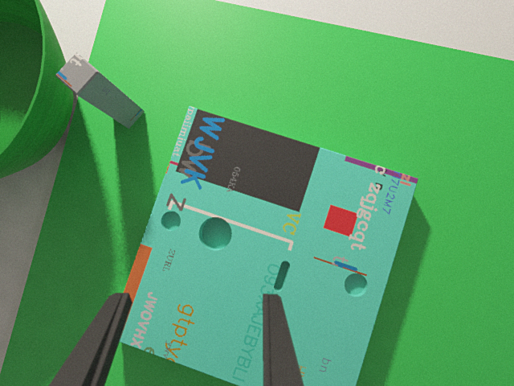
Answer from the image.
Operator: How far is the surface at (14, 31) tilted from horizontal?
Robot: about 0 deg
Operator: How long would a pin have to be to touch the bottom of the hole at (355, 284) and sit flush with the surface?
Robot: about 0.5 cm
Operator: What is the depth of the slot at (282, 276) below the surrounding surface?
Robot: about 0.8 cm
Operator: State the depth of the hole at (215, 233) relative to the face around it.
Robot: about 1.0 cm
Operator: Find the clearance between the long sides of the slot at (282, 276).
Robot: about 0.5 cm
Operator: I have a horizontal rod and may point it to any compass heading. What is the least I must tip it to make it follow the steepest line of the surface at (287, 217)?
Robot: about 0 deg
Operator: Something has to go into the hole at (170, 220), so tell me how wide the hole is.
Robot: about 1.2 cm
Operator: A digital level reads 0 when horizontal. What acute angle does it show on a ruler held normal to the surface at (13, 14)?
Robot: about 23 deg
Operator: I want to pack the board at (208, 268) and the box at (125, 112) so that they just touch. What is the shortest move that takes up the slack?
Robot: about 3.3 cm
